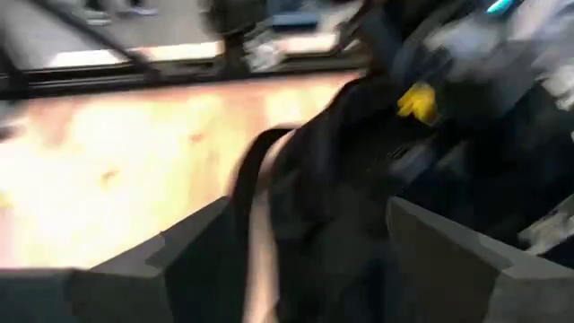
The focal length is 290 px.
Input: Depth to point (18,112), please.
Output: ~44.8 cm
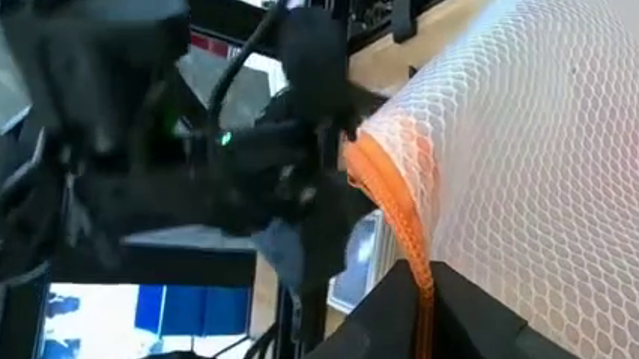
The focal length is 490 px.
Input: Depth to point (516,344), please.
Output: ~6.3 cm
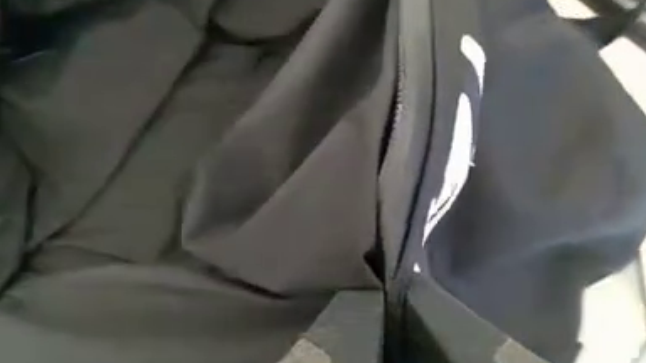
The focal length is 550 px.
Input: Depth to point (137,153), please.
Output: ~28.6 cm
